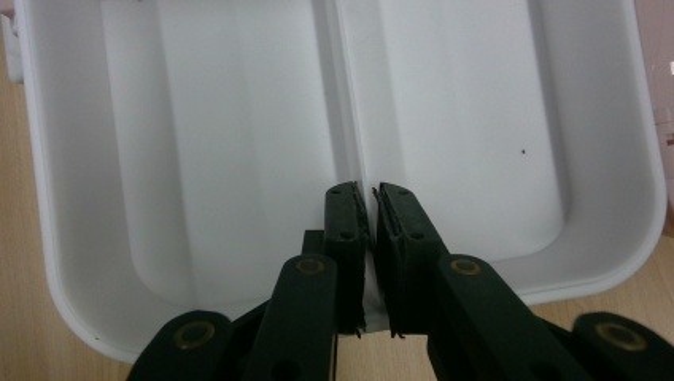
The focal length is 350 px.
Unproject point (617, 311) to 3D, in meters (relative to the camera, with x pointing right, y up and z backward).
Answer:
(0.184, -0.080, -0.224)

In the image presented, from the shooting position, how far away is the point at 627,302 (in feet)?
0.737

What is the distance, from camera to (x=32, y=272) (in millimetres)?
208

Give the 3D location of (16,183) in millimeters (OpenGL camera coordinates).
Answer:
(-195, 4, -210)

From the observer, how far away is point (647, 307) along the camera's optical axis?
0.738ft

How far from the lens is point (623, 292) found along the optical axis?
0.738 ft

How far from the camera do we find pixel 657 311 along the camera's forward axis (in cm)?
22.5

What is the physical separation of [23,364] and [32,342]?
0.045 ft

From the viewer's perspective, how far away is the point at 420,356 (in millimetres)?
216

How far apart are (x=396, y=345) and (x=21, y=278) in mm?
232

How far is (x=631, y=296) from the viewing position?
0.225 meters

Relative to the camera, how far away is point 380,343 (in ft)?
0.705

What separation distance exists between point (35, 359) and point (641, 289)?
0.382m
